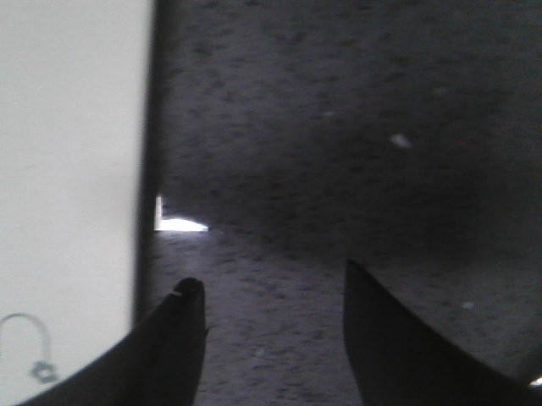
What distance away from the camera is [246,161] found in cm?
16.5

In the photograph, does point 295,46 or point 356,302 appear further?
point 295,46

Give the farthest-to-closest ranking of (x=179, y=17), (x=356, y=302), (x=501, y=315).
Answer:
(x=501, y=315) → (x=179, y=17) → (x=356, y=302)

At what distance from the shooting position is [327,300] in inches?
6.97

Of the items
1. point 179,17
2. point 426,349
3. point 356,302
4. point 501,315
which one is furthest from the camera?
point 501,315

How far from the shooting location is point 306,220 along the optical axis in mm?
170

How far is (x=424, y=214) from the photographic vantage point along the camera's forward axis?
0.169 metres

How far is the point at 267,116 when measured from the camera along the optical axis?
16.2 centimetres

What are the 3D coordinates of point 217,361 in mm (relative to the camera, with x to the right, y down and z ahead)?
(-22, 73, 183)

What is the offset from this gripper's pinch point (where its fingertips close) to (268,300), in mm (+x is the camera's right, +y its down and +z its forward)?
(-3, 14, 61)

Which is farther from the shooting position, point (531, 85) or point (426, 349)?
point (531, 85)

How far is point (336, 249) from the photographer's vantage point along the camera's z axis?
172 millimetres

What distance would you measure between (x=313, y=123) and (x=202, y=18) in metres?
0.056

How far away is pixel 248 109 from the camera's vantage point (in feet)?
0.528

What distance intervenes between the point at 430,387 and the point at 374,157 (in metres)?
0.110

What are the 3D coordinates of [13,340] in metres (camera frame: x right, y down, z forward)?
(-0.109, 0.063, 0.179)

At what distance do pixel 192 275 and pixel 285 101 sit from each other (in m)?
0.081

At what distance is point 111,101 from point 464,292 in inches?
6.35

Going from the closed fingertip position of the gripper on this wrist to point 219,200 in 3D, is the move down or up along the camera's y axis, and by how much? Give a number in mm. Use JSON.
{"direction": "up", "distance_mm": 29}

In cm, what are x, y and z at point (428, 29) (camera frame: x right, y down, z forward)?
(5.9, -6.0, 15.5)

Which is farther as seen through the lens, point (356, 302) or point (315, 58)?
point (315, 58)

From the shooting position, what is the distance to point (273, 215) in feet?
0.556

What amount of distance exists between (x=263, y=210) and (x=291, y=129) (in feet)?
0.112

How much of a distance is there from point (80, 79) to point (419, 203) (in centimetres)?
13.9

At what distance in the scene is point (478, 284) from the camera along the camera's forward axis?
17.5cm

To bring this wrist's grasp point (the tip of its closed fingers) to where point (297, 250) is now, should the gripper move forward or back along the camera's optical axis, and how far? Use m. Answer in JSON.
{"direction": "forward", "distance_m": 0.056}

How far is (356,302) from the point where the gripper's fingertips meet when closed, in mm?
25
